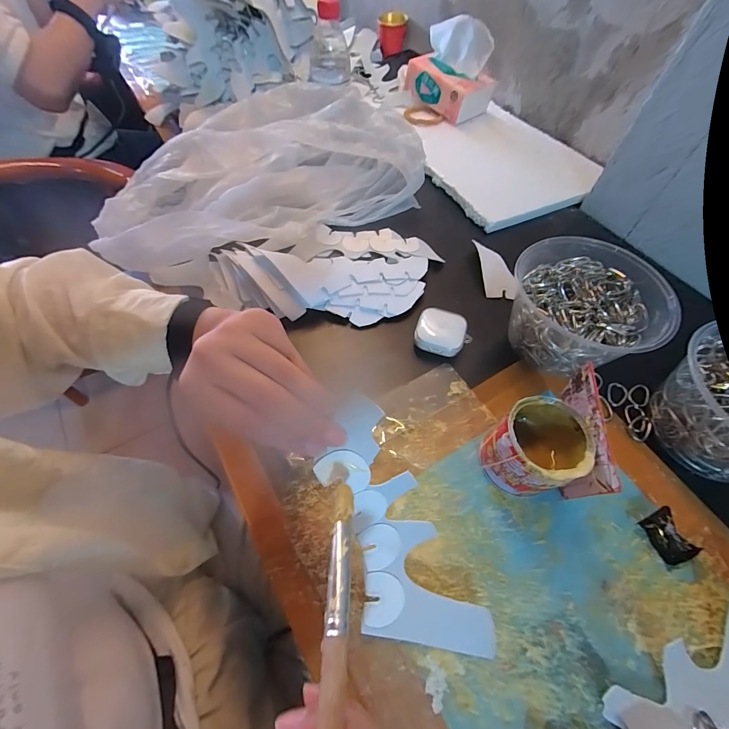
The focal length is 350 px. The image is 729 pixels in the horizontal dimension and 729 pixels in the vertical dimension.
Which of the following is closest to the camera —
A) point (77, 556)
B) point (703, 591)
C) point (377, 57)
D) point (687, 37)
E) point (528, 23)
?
point (77, 556)

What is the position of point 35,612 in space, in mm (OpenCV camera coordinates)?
(-175, 132, 186)

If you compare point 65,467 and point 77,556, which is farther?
point 65,467

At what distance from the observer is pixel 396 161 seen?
0.476 meters

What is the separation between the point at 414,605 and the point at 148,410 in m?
1.254

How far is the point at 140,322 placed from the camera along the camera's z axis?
266mm

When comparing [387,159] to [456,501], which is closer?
[456,501]

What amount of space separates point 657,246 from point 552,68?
14.44 inches

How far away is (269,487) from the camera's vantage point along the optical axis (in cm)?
30.6

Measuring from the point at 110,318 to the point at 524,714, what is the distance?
408 mm

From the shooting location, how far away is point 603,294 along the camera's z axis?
1.199 feet

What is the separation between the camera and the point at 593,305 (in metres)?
0.365

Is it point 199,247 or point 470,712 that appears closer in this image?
point 470,712

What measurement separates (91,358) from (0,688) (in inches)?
8.18

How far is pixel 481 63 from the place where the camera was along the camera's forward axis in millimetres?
594

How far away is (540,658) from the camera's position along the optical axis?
9.78 inches

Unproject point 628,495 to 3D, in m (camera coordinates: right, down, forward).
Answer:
(0.236, 0.117, 0.312)

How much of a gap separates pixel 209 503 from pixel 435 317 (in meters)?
0.351

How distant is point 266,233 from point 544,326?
0.325 meters

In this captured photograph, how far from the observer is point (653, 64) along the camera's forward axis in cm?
48.5

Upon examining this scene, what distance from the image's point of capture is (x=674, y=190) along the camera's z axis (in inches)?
17.59

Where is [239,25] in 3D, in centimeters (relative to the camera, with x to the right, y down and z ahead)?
(-19.8, -53.5, 55.1)

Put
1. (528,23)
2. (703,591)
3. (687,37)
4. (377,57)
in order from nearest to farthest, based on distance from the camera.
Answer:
(703,591) → (687,37) → (528,23) → (377,57)
